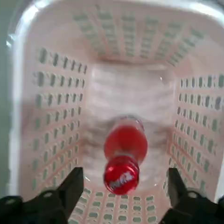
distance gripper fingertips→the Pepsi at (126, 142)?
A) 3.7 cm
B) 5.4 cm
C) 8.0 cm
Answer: A)
